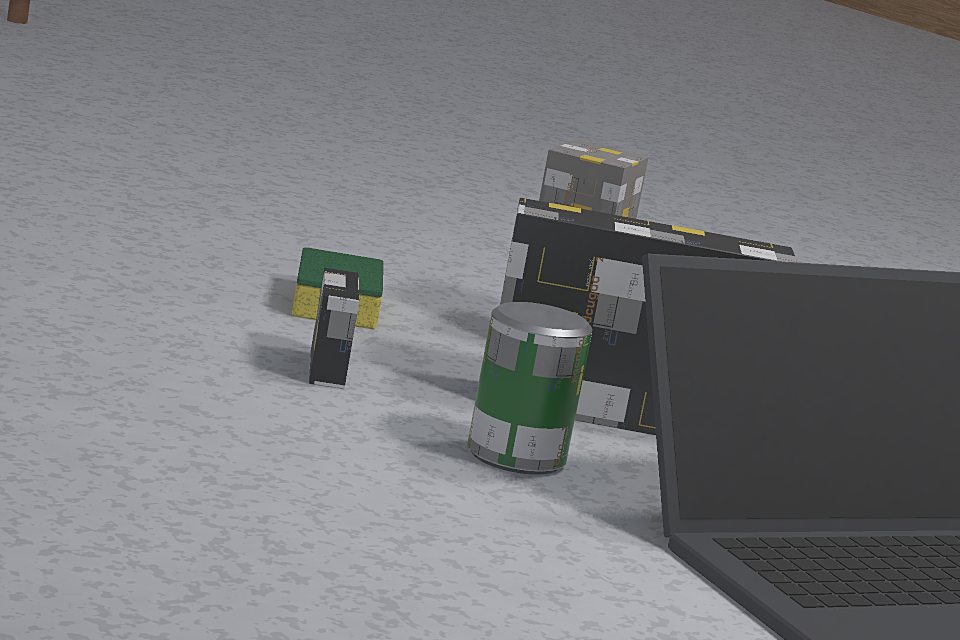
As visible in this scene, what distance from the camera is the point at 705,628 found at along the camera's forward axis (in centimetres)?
138.2

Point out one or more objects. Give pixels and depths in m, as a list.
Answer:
- sponge [344,262]: 1.966 m
- box [334,328]: 1.710 m

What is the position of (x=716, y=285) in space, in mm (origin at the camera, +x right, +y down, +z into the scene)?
(166, -24, 1562)

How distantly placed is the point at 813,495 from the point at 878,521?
0.058 meters

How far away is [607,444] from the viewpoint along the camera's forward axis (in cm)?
170.8

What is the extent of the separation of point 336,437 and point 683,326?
0.266 m

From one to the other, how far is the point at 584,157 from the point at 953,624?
0.584 m

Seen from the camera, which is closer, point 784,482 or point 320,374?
point 784,482

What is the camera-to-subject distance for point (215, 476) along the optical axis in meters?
1.488

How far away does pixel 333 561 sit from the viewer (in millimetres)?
1379

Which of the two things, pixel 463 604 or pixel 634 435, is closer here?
pixel 463 604

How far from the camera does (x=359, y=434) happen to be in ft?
5.334

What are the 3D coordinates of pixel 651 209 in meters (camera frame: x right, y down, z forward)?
(0.201, -0.129, 2.612)

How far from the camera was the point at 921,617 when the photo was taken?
1.433 metres

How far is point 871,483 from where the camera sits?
1.590 m

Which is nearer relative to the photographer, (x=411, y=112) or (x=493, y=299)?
(x=493, y=299)

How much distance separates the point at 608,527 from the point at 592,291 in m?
0.257

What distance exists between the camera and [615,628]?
1356mm
